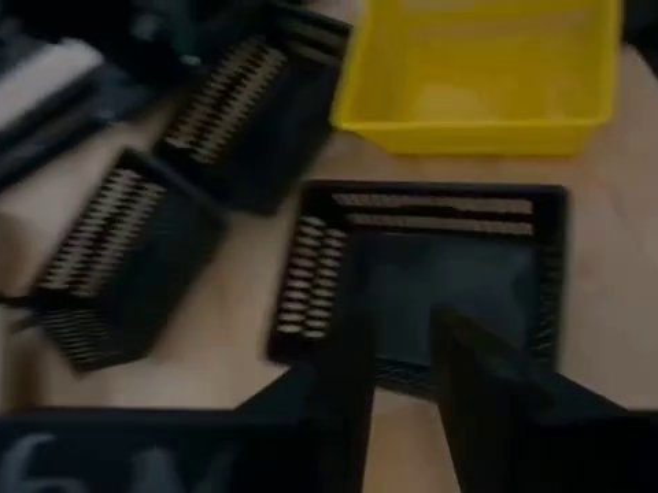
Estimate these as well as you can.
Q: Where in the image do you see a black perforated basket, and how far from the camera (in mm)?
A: (420, 280), 290 mm
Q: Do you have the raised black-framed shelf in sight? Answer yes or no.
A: No.
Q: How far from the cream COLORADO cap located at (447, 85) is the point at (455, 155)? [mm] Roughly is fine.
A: Can't see any cream COLORADO cap.
